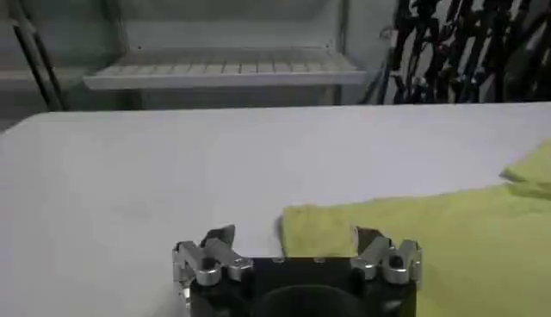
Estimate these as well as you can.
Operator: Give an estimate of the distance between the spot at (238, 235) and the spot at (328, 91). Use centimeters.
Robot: approx. 114.3 centimeters
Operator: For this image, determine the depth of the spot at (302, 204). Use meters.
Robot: approx. 0.292 meters
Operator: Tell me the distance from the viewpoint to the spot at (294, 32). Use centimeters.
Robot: approx. 120.9 centimeters
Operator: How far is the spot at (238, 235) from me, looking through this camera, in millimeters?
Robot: approx. 256 millimeters
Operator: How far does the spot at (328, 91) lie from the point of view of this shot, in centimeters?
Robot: approx. 129.6 centimeters
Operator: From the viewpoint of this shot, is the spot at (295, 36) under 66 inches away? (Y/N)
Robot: Y
